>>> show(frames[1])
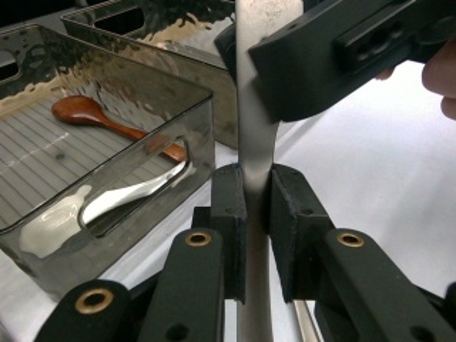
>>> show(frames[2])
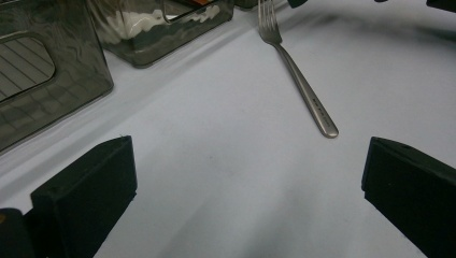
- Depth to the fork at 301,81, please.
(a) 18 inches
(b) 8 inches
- (b)
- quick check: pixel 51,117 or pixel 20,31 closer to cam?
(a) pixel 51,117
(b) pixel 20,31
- (b)
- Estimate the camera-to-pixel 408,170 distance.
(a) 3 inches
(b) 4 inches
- (a)
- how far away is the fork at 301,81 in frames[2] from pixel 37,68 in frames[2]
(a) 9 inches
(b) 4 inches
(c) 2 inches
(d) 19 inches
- (a)
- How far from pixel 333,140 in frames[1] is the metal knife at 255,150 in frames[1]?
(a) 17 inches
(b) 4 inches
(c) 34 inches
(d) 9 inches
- (d)
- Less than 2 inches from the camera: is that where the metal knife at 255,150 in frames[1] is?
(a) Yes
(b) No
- (b)
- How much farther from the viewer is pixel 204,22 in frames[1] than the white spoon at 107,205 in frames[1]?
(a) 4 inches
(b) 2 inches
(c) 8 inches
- (c)
